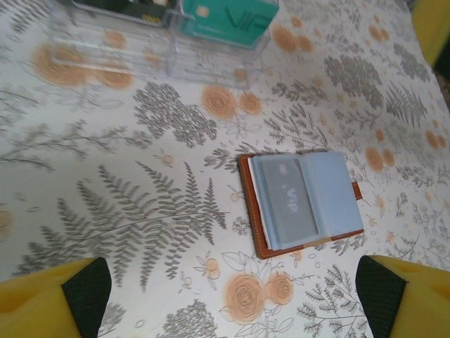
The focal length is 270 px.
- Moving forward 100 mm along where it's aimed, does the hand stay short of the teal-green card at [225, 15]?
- Yes.
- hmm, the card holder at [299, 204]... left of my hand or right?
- Right.
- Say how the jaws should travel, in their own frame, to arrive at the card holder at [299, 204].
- Right by 73 mm, down by 88 mm, forward by 175 mm.
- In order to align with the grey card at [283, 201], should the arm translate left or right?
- Right.
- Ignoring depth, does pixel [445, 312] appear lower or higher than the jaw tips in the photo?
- Lower.
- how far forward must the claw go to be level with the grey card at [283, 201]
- 170 mm.
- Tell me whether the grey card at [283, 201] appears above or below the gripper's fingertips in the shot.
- Above.
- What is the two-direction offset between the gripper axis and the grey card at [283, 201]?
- Right by 55 mm, down by 80 mm.
